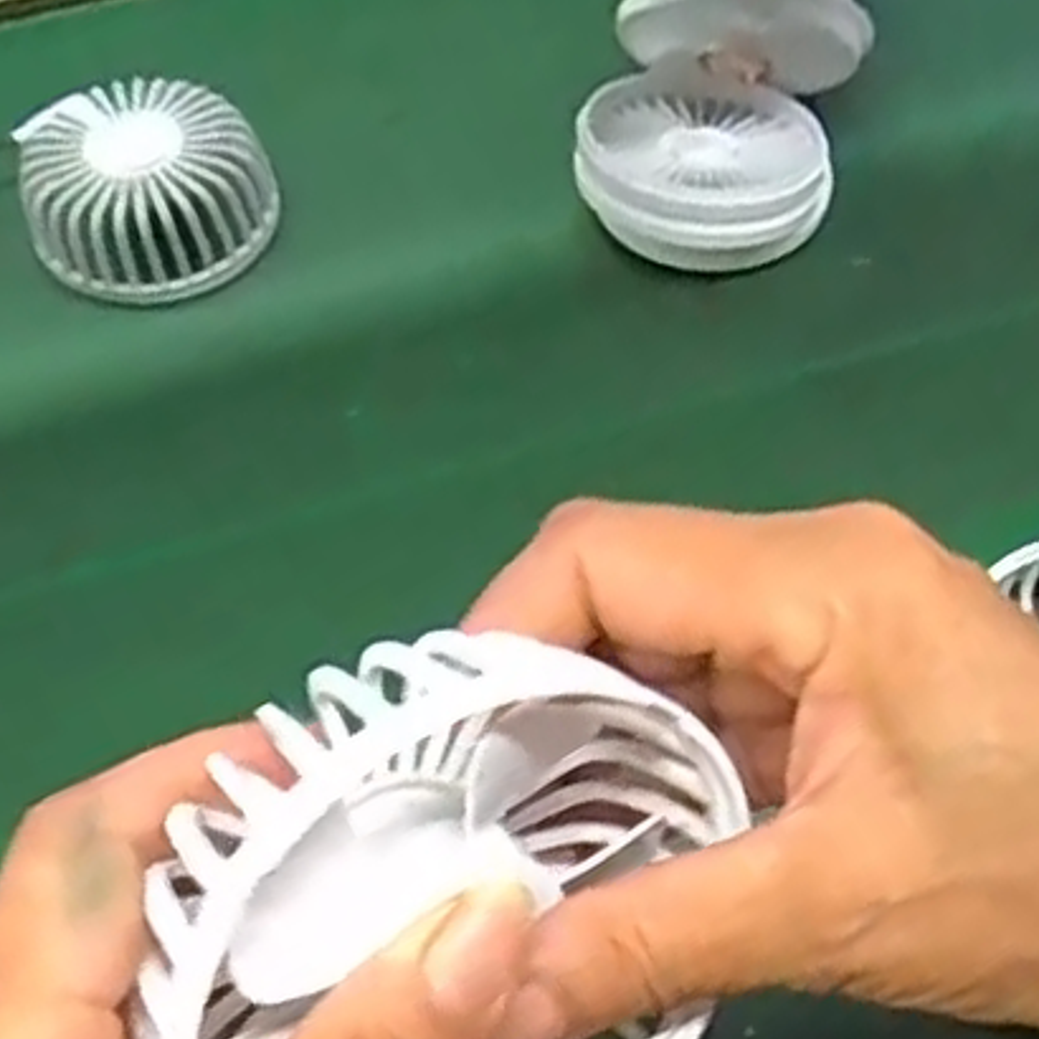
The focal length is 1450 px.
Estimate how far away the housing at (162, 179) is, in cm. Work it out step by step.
Edges: (17, 193), (280, 193)
Real span: about 9.6 cm
Span in the image = 280 - 17 = 263 px
Distance from the camera = focal length * real span / span in the image = 1450 * 9.6 / 263 = 52.9 cm
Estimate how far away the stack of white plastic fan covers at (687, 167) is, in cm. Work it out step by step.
Edges: (572, 167), (833, 167)
Real span: about 9.6 cm
Span in the image = 833 - 572 = 261 px
Distance from the camera = focal length * real span / span in the image = 1450 * 9.6 / 261 = 53.3 cm
